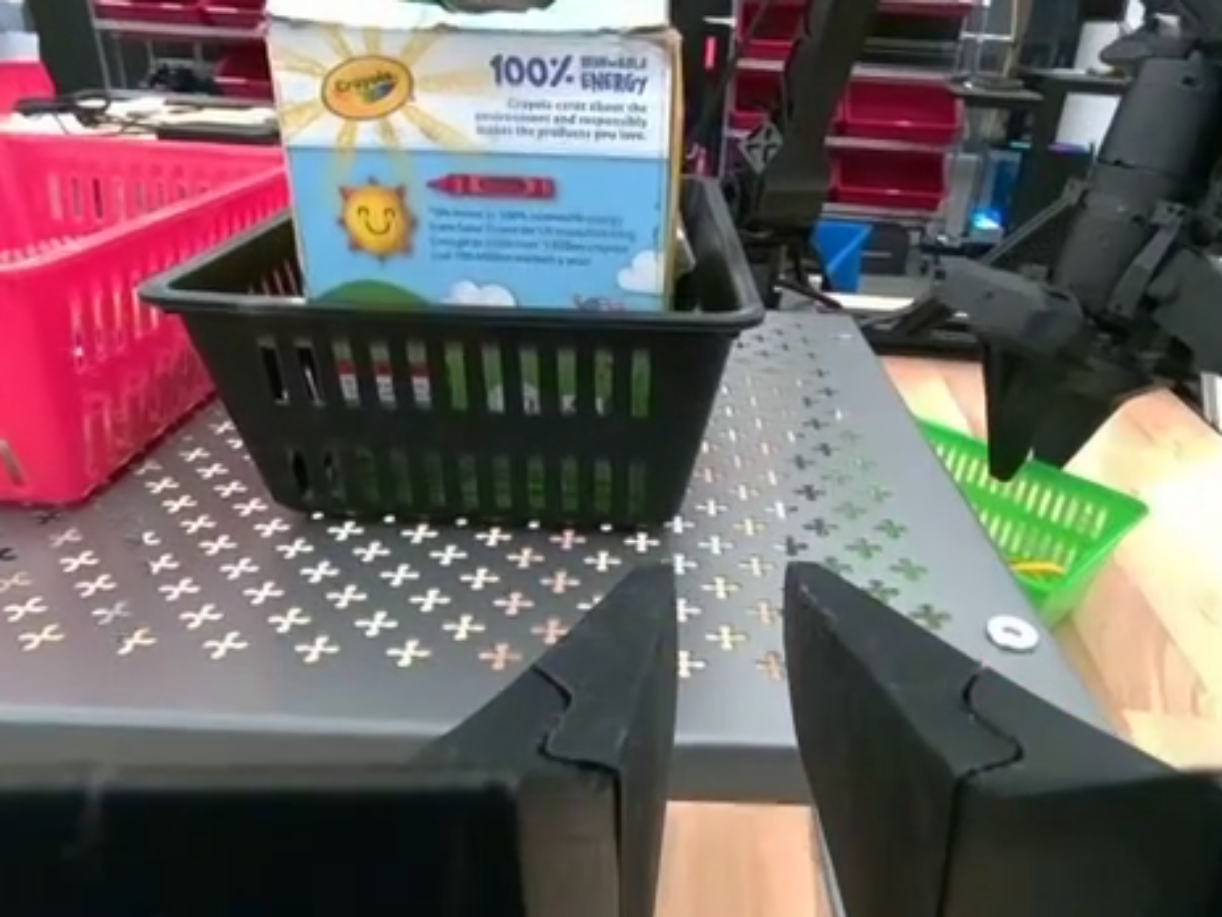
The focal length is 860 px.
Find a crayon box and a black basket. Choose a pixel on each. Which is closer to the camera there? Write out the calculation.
Crayon box: at (478, 90), depth: about 15.0 cm
Black basket: at (401, 441), depth: about 17.3 cm
Compare the depths: 15.0 < 17.3
Closer to the camera: crayon box
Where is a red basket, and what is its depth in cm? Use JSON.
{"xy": [3, 372], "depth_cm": 16.6}
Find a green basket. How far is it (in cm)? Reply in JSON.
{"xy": [1057, 520], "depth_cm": 45.6}
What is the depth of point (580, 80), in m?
0.148
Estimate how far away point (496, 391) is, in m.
0.165
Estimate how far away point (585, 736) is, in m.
0.063
